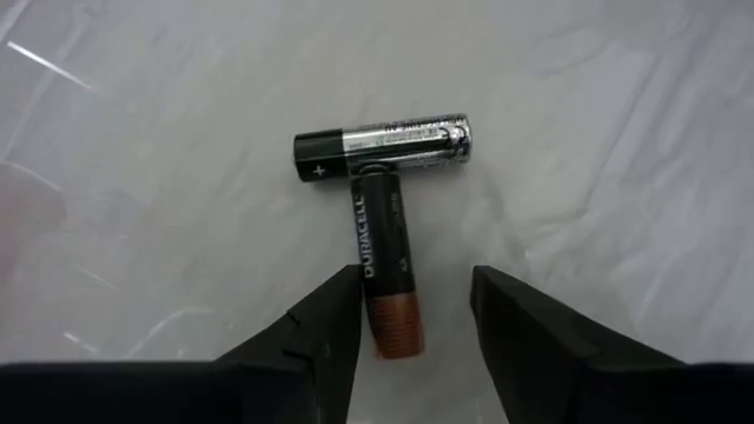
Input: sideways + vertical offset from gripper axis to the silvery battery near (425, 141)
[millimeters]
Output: The alignment correction needed for the silvery battery near (425, 141) in the tool frame is 2 millimeters to the right and 39 millimeters up.
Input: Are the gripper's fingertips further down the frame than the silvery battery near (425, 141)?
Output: Yep.
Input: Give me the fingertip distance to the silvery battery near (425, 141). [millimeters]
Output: The fingertips are 40 millimeters from the silvery battery near (425, 141).
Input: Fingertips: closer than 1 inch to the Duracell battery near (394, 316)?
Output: Yep
